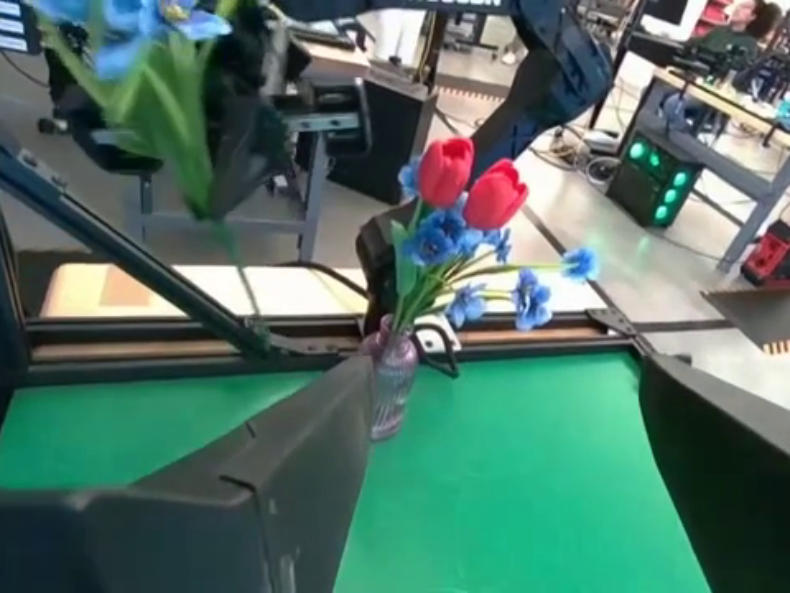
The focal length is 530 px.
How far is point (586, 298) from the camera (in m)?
0.857
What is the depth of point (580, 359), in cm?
74.4
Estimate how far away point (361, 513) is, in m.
0.467
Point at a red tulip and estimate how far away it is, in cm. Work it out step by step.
Pixel: (499, 191)
Edges: (469, 224), (518, 175)
Span in the image = sqrt((518 - 469)^2 + (224 - 175)^2) = 69 px
Actual span ≈ 4.4 cm
Depth = focal length * actual span / span in the image = 530 * 4.4 / 69 = 33.8 cm
